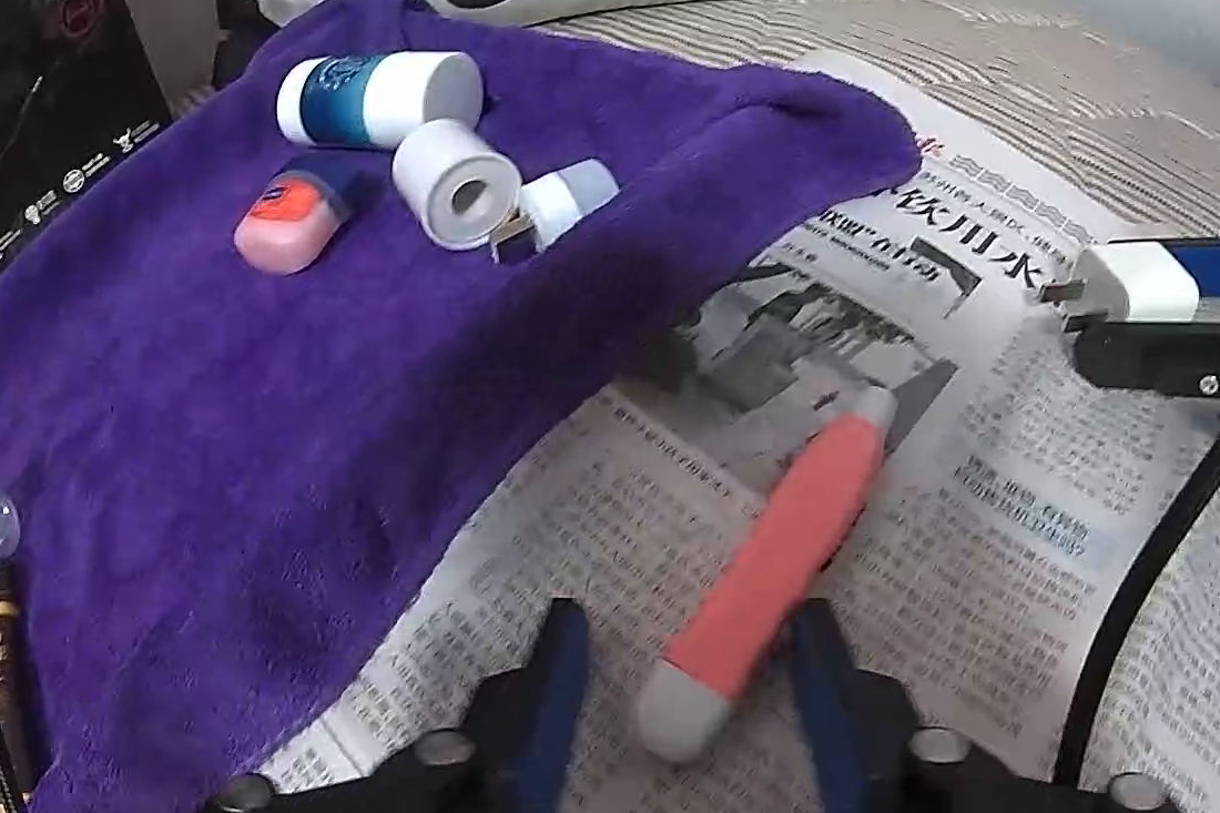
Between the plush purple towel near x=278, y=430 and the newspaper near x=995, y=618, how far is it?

Roughly 16.9 centimetres.

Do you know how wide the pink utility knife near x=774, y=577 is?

It measures about 1.5 centimetres.

